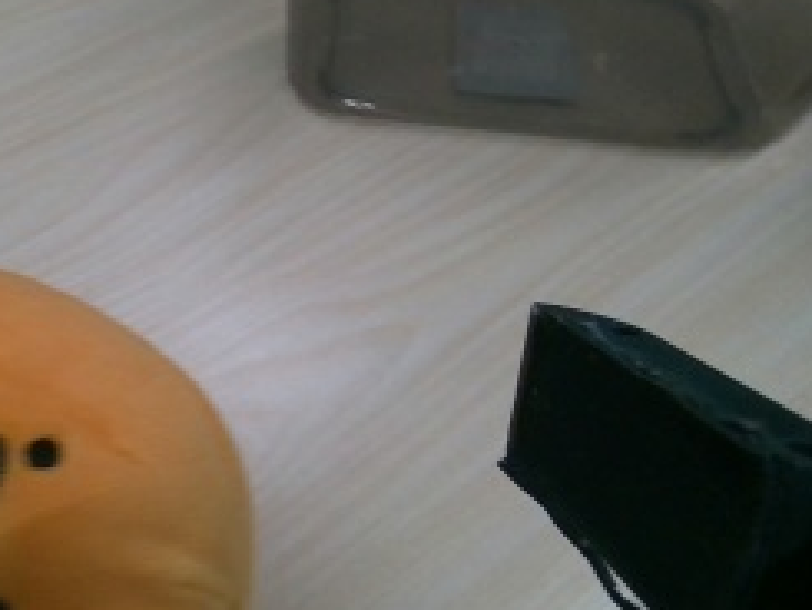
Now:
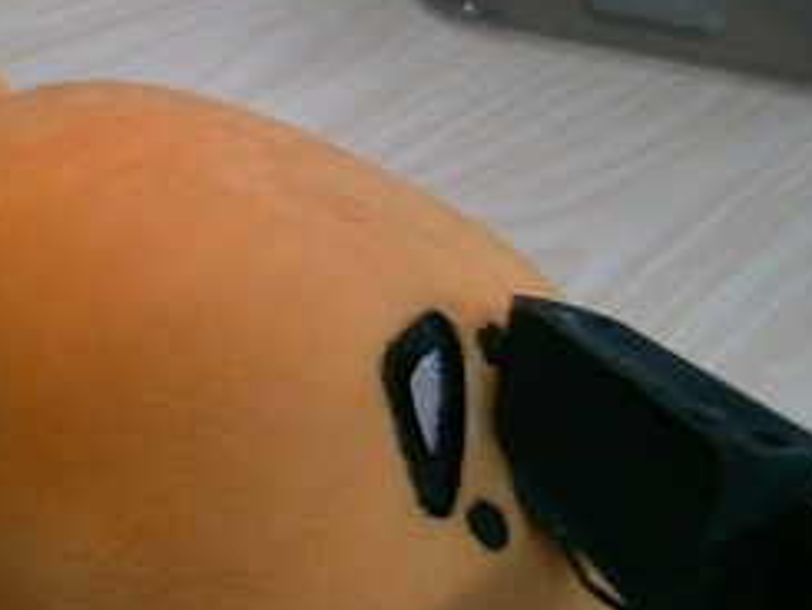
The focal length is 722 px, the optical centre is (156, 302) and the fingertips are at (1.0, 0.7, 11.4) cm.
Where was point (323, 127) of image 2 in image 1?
[192, 226]
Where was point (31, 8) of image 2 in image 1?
out of view
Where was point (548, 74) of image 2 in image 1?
[410, 157]
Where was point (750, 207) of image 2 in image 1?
[586, 272]
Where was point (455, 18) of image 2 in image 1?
[327, 111]
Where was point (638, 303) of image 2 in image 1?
[462, 371]
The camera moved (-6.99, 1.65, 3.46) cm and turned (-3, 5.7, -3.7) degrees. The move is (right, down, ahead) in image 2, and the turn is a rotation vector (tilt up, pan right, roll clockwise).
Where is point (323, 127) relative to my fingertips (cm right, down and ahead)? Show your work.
Same point in image 1: (192, 226)
Lens distortion: small
Without the rotation = (192, 226) rotated by (3, -5.7, 3.7) degrees = (126, 188)
Shift in x = 126 - 323 = -197 px
Pixels from centre = 126 - 156 = -30 px
Depth = (focal length · move right - pixels from centre · move ahead) / shift = (722 · (-6.99) - (-30) · 3.46) / (-197) = (-5046.78 - (-103.8)) / (-197) = -4942.98 / (-197) = 25.1 cm
Right of the camera = (x - centre x) · depth / focal length = (323 - 156) · 25.1 / 722 = 5.8 cm
Down from the camera = (y - centre y) · depth / focal length = (127 - 302) · 25.1 / 722 = -6.1 cm
Offset = (right, down, depth) - fingertips = (5.8, -6.1, 25.1) - (1.0, 0.7, 11.4) = (4.8, -6.8, 13.7) cm
Between the fingers? no
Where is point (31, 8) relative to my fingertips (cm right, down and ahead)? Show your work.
Same point in image 1: out of view, so can't triangulate
Depth by eye ≈ 27.8 cm
Right of the camera = (x - centre x) · depth / focal length = (31 - 156) · 27.8 / 722 = -4.8 cm
Down from the camera = (y - centre y) · depth / focal length = (8 - 302) · 27.8 / 722 = -11.3 cm
Offset = (right, down, depth) - fingertips = (-4.8, -11.3, 27.8) - (1.0, 0.7, 11.4) = (-5.8, -12.0, 16.4) cm
Between the fingers? no
